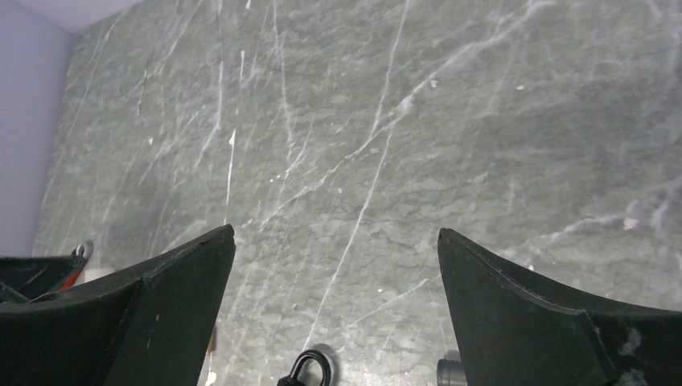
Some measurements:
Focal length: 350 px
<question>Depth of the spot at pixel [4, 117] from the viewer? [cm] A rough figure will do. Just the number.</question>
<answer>65</answer>
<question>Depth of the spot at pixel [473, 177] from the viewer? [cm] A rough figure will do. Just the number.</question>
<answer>30</answer>
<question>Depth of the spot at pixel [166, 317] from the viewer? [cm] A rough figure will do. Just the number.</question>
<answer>9</answer>
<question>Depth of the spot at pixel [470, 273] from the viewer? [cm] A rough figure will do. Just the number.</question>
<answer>11</answer>
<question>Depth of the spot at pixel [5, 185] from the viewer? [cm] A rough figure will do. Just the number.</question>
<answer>64</answer>
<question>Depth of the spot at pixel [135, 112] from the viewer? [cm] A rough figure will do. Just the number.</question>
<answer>57</answer>
